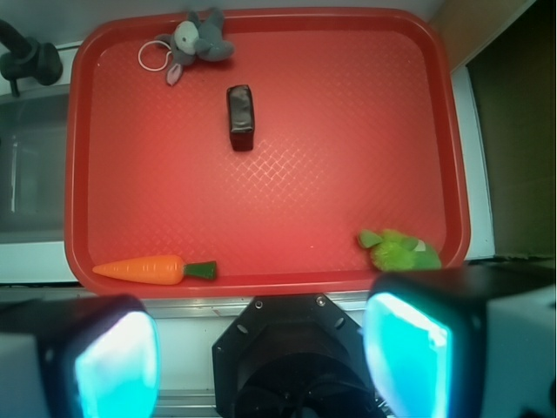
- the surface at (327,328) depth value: 262 millimetres
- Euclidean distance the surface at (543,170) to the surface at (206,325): 346 millimetres
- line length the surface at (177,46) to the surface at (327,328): 306 millimetres
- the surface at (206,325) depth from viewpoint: 279 millimetres
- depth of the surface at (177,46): 273 millimetres
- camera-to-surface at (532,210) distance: 250 millimetres
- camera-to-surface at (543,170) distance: 234 millimetres
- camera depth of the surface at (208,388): 273 millimetres
